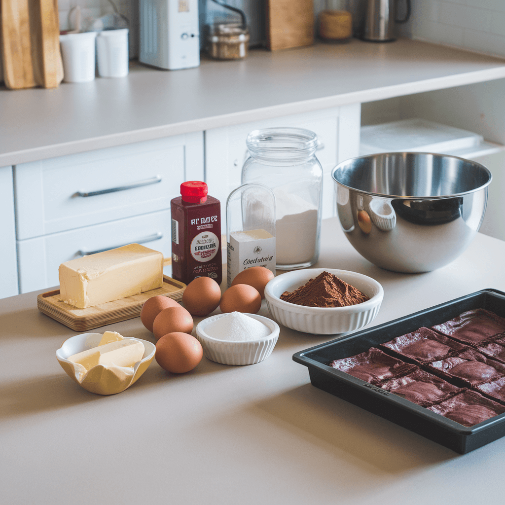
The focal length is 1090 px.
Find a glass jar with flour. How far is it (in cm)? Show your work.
Position in the image: (289, 190)
Opposite edges: (277, 128), (304, 267)
Apparent span = √((304 - 277)² + (267 - 128)²) = 142 px
True span ≈ 21.8 cm
Distance from the camera = focal length × true span / apparent span = 1090 × 21.8 / 142 = 167.3 cm
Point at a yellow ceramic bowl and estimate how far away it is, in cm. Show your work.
Position in the image: (99, 372)
Opposite edges: (56, 357), (143, 373)
Apparent span = √((143 - 56)² + (373 - 357)²) = 88 px
True span ≈ 10.9 cm
Distance from the camera = focal length × true span / apparent span = 1090 × 10.9 / 88 = 135.0 cm
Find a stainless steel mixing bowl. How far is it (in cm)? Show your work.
Position in the image: (410, 207)
Opposite edges: (337, 207), (484, 207)
Apparent span = 484 - 337 = 147 px
True span ≈ 22.4 cm
Distance from the camera = focal length × true span / apparent span = 1090 × 22.4 / 147 = 166.1 cm
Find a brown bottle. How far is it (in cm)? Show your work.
Position in the image: (195, 234)
Opposite edges: (194, 181), (197, 276)
Apparent span = √((197 - 194)² + (276 - 181)²) = 95 px
True span ≈ 14.0 cm
Distance from the camera = focal length × true span / apparent span = 1090 × 14.0 / 95 = 160.6 cm
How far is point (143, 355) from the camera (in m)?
1.385
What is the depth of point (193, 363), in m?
1.390
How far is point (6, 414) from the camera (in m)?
1.322
